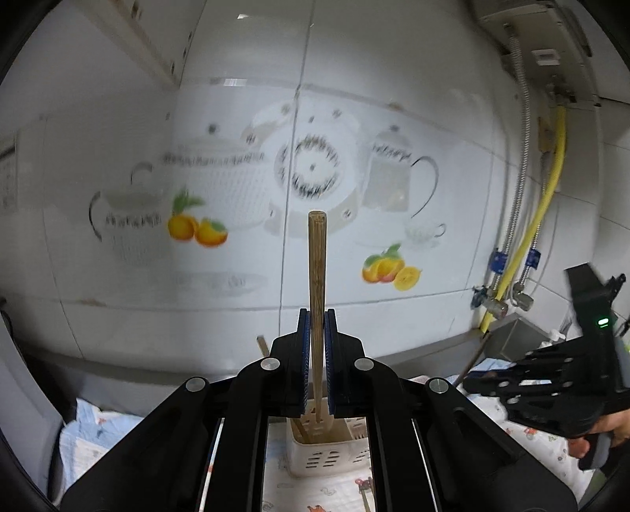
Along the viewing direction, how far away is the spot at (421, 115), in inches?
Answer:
10 in
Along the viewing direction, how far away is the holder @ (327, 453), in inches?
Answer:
8 in
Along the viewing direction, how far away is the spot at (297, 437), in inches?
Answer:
8 in
